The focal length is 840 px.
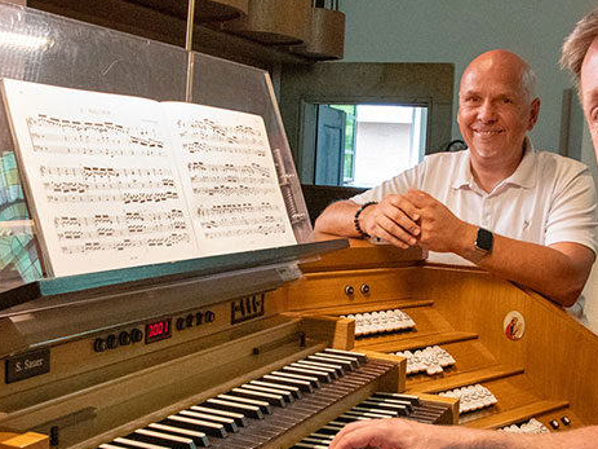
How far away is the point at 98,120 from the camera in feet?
5.16

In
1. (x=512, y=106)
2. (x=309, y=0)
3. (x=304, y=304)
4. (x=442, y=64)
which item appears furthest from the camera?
(x=442, y=64)

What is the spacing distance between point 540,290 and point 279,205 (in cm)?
122

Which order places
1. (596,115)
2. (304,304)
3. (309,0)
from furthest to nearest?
(309,0) → (304,304) → (596,115)

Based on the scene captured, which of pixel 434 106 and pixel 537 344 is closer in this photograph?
pixel 537 344

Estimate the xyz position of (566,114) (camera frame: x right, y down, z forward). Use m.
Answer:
(1.88, -0.77, 5.85)

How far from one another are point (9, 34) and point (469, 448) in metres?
1.11

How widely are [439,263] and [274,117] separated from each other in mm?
1062

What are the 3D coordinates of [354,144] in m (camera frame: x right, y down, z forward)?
(0.45, -0.64, 6.76)

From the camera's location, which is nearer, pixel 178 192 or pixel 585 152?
pixel 178 192

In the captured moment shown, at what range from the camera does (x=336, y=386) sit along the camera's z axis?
6.23 feet

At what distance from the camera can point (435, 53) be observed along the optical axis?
6.32 m

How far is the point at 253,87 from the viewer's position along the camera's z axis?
2.15 metres

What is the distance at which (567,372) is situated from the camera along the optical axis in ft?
8.93

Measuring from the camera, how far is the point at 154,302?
159 centimetres

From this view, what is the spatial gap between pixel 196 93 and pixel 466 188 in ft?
5.73

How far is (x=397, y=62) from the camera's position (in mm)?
6414

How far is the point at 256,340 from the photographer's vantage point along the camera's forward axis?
1995 mm

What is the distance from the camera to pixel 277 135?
2.15 m

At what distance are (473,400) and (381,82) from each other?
4232mm

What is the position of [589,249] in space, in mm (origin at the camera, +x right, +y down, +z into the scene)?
(1071, 89, 3035)

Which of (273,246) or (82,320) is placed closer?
(82,320)

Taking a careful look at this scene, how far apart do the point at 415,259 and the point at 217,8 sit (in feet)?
7.07
